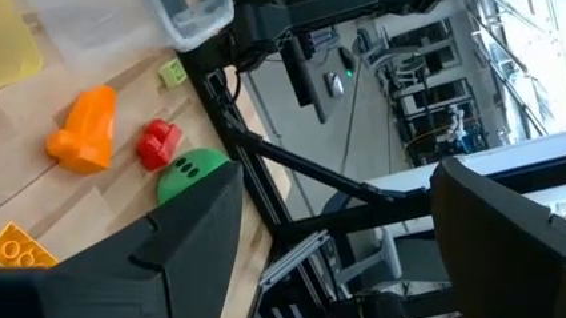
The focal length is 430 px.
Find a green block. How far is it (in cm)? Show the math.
Pixel: (193, 165)
Opposite edges: (158, 189), (215, 150)
Size in the image = √((215 - 158)² + (189 - 150)²) = 69 px
Real size ≈ 8.5 cm
Distance from the camera = focal length · real size / size in the image = 430 · 8.5 / 69 = 53.0 cm
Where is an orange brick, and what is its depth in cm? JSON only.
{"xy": [13, 250], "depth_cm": 34.0}
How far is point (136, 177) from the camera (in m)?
0.522
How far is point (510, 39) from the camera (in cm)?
510.9
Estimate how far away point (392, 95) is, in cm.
534.0
